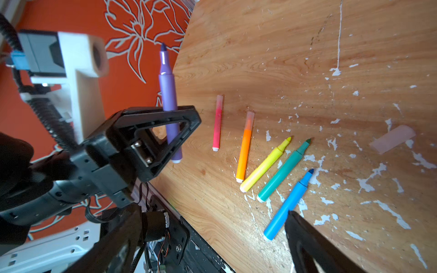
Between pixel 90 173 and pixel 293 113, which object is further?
pixel 293 113

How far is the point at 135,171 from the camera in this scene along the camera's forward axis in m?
0.160

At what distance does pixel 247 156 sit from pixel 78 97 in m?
0.261

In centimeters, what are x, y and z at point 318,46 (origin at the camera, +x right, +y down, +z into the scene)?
(18.6, -14.4, 27.2)

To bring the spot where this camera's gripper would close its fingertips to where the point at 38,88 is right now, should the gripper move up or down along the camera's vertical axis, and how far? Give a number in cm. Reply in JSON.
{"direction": "up", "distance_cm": 8.6}

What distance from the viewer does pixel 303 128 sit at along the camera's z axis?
252 mm

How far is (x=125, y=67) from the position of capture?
56.6cm

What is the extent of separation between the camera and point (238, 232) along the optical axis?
278mm

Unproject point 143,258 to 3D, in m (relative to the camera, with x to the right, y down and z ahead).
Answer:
(-0.187, 0.313, 0.407)

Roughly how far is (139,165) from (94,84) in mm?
83

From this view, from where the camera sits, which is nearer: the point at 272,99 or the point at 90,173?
the point at 90,173

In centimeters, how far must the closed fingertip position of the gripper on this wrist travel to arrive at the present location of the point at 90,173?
11.5

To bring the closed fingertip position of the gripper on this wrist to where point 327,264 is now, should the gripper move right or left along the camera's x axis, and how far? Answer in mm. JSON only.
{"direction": "right", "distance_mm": 48}

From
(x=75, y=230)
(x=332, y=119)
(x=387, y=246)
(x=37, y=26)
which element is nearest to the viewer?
(x=387, y=246)

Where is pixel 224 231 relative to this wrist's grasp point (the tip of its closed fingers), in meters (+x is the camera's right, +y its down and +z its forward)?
(0.020, 0.127, 0.201)

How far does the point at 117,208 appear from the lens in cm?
33.4

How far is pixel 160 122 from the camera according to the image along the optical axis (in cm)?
16.5

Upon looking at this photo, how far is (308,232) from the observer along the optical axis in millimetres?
78

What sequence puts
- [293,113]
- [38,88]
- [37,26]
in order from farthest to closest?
[37,26] > [293,113] > [38,88]

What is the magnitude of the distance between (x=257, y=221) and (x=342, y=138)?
0.581 feet

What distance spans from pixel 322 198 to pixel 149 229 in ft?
1.216

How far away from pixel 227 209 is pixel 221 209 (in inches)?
0.68

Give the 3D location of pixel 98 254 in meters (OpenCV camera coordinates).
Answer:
(-0.048, 0.047, 0.064)

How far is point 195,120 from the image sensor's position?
174 mm

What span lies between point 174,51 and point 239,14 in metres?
0.357

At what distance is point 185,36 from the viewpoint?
64.9cm
